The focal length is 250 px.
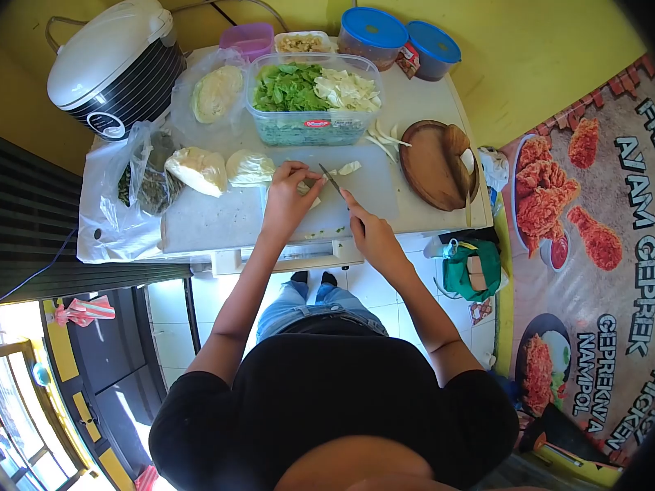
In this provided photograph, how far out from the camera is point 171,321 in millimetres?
1188

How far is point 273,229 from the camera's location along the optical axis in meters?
0.378

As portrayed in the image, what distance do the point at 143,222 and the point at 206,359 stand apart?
243mm

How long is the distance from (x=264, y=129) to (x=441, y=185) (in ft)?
1.143

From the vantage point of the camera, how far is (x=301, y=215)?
0.388 metres

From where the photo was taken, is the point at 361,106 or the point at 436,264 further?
the point at 436,264

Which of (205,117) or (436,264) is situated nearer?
(205,117)

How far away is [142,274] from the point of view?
76.2 centimetres

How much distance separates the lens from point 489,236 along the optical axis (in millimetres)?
1403

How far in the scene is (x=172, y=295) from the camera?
3.950 feet

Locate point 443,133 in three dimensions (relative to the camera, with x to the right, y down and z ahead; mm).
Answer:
(246, -231, 450)

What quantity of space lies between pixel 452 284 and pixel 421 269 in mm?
222

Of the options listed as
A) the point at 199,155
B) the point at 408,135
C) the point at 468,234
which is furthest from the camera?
the point at 468,234

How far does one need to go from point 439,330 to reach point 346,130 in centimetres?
35.8

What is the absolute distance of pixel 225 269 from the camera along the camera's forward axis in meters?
0.422

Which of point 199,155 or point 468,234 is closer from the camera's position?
point 199,155

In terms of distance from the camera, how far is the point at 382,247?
36.2 centimetres

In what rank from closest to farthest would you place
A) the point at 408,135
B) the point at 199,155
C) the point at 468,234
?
the point at 199,155 → the point at 408,135 → the point at 468,234

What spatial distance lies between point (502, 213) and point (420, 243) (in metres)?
0.642

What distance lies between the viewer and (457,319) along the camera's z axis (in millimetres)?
1468

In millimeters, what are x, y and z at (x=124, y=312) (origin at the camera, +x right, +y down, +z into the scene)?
(-1191, 410, 1086)

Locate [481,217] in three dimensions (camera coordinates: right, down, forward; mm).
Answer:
(349, -61, 488)

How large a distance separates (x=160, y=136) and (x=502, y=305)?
1960 mm
